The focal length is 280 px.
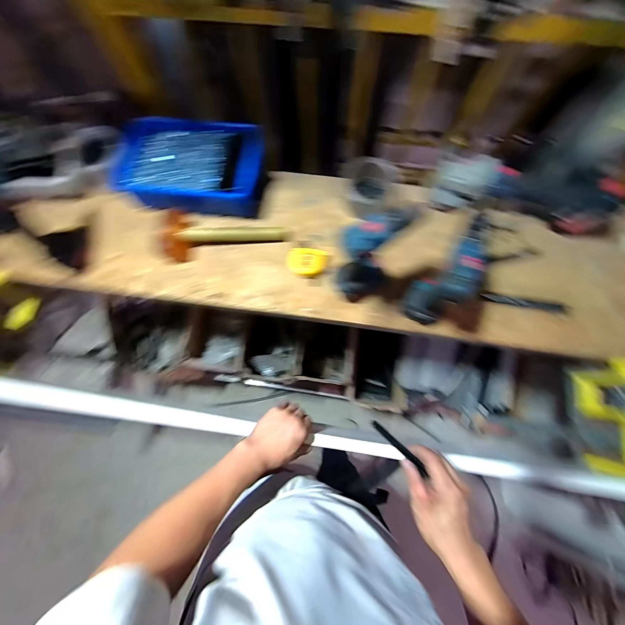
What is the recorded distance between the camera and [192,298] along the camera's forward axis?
0.62 metres

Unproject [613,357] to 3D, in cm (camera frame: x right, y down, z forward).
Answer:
(63.6, 9.4, 58.3)

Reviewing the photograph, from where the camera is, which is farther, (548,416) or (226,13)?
(548,416)

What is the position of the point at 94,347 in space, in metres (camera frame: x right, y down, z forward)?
(-0.936, 0.149, 1.187)

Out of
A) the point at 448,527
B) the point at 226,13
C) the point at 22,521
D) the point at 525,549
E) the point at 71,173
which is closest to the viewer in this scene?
the point at 448,527

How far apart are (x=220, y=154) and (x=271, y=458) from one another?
2.192 feet

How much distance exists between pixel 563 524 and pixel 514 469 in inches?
8.36

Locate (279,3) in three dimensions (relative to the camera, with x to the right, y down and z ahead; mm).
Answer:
(-62, -572, 511)

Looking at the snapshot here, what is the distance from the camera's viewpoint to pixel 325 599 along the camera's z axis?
0.772 ft

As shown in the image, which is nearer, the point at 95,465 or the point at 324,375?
the point at 324,375

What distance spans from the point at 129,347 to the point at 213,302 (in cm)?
74.3

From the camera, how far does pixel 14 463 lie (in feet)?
4.61

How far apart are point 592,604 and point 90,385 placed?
2.12 m

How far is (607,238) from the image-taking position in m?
0.62

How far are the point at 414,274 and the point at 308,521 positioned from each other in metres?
0.47

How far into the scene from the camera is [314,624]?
0.693 feet

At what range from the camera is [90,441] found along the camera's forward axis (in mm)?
1396

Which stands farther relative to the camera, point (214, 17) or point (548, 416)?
point (548, 416)

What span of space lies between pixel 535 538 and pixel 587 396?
922 mm

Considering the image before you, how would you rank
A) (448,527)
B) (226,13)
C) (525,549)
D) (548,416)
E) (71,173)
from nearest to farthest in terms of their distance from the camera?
(448,527) → (226,13) → (71,173) → (548,416) → (525,549)

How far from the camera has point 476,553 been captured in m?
0.35

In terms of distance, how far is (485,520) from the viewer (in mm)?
1281

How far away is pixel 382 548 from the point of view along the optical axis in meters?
0.34
